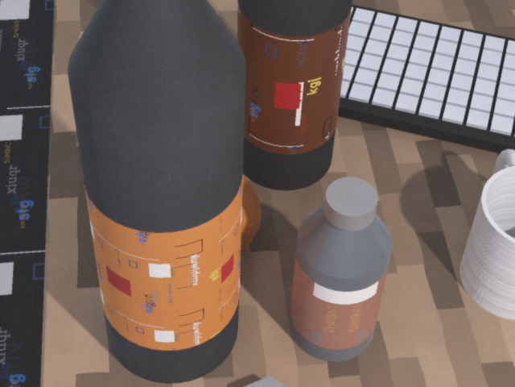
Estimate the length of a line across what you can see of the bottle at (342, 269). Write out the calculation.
Physical span ≈ 5.6 cm
Edge pixels: (294, 264), (385, 274)
Span in pixels = sqrt((385 - 294)^2 + (274 - 264)^2) = 92 px
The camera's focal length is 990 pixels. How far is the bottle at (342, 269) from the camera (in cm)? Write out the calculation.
Depth = focal length * physical span / span in pixels = 990 * 5.6 / 92 = 60.3 cm
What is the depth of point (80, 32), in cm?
86.1
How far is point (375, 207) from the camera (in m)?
0.57
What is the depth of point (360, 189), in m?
0.57
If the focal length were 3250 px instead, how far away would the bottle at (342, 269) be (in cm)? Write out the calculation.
Depth = focal length * physical span / span in pixels = 3250 * 5.6 / 92 = 197.8 cm
